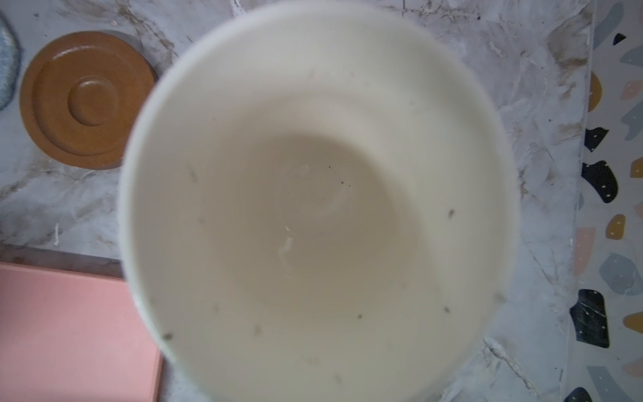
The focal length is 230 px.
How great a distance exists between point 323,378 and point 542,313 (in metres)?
0.28

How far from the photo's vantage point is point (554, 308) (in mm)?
226

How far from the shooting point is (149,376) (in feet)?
0.64

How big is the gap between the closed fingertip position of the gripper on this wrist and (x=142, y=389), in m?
0.21

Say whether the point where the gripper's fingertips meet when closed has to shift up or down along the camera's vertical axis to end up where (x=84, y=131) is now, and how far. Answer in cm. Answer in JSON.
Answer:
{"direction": "up", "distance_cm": 10.4}

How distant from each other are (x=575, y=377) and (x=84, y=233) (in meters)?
0.48

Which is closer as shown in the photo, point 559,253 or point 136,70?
point 136,70

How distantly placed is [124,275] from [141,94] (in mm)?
148

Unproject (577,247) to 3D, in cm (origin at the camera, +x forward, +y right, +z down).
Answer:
(23.0, 26.6, 4.6)

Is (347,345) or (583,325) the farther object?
(583,325)

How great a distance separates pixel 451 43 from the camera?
22.5cm

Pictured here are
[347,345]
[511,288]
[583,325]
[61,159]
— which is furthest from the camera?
[583,325]

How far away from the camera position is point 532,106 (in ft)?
0.75

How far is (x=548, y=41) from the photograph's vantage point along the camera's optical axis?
0.23 metres

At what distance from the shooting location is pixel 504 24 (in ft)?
0.75

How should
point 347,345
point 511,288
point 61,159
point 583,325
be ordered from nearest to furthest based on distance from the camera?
1. point 347,345
2. point 61,159
3. point 511,288
4. point 583,325

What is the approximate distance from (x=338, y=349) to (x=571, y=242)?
0.973 ft

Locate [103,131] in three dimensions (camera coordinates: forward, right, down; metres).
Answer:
(0.193, -0.183, -0.054)

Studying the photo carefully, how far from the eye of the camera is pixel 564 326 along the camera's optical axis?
0.741 feet

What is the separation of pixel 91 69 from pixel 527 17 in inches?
16.43

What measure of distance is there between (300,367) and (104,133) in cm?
23.8

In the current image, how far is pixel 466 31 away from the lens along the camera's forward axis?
22.7 cm

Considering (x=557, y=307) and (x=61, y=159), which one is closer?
(x=61, y=159)

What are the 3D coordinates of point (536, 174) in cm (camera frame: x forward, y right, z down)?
(22.8, 22.2, -2.3)

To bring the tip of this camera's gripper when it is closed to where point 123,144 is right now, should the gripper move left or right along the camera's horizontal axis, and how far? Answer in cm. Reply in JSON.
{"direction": "left", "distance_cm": 16.3}

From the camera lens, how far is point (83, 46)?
19.2 cm

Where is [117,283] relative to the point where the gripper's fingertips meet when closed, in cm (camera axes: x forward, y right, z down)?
(9.5, -16.6, 1.6)
